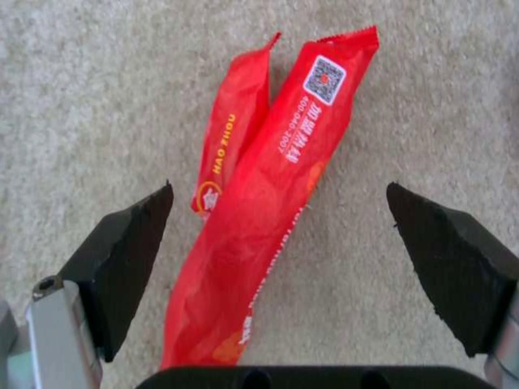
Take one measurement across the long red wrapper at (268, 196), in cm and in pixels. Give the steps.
Physical size ≈ 4.6 cm
Edge pixels: (229, 179), (301, 212)
Apparent size = √((301 - 229)² + (212 - 179)²) = 79 px
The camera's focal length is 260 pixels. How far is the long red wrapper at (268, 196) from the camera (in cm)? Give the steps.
Distance = focal length × physical size / apparent size = 260 × 4.6 / 79 = 15.1 cm
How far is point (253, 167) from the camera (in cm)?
15.4
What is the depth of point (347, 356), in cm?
17.1
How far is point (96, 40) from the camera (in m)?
0.23
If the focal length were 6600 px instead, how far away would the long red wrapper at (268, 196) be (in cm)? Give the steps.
Distance = focal length × physical size / apparent size = 6600 × 4.6 / 79 = 384.3 cm
